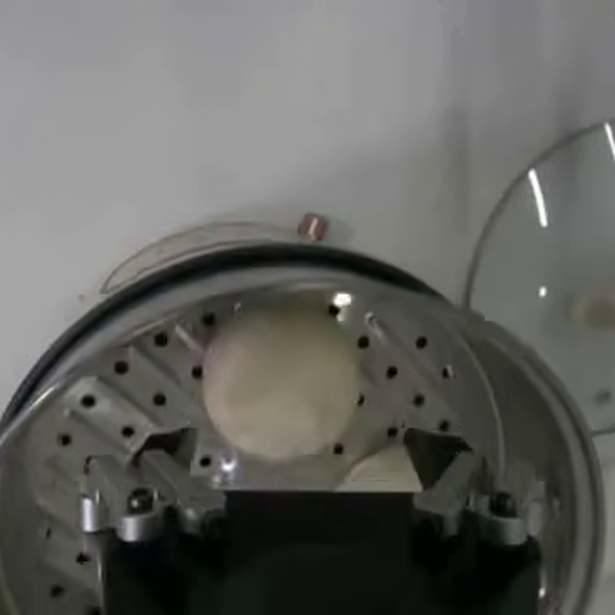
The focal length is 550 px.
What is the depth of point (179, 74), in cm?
36.5
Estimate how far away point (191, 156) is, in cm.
38.0
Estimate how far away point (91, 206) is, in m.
0.375
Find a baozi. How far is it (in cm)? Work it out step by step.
Position in the image: (274, 400)
Endpoints: (203, 384), (358, 384)
Apparent size = 358 - 203 = 155 px
Actual size ≈ 7.2 cm
Distance = focal length × actual size / apparent size = 550 × 7.2 / 155 = 25.5 cm
